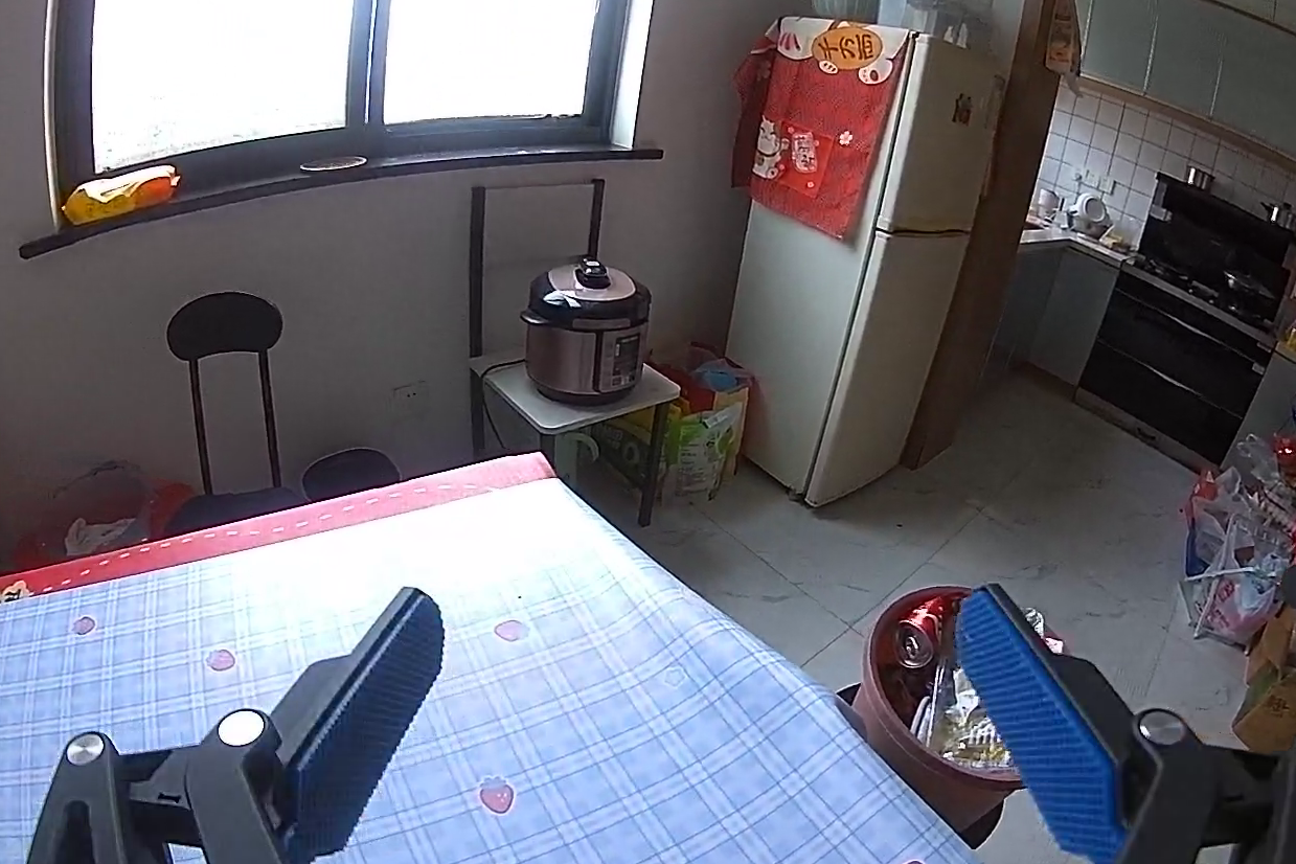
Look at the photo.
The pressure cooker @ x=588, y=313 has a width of 26.0 cm.
